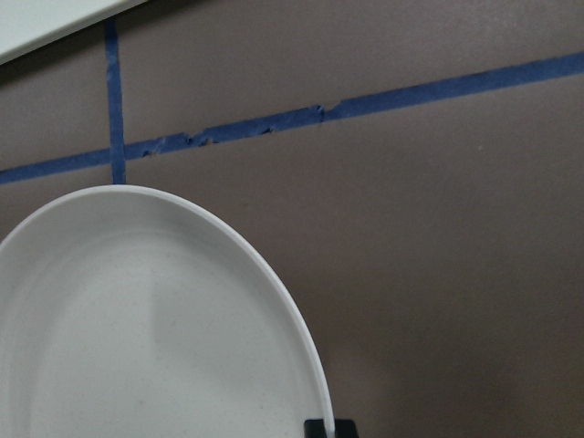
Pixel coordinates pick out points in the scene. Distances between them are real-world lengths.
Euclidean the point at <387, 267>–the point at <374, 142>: 2.5 inches
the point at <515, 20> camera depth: 7.7 inches
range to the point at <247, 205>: 9.0 inches
